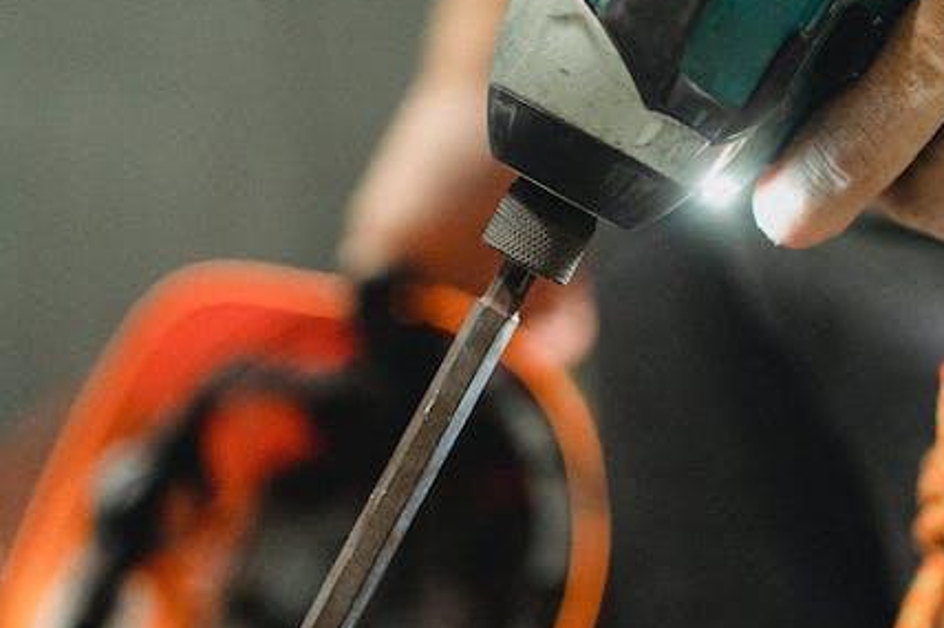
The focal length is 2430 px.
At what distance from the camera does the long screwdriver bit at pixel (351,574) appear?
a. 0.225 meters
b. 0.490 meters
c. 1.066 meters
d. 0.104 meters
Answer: b.
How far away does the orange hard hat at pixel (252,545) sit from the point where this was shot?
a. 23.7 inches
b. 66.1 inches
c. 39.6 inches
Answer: c.
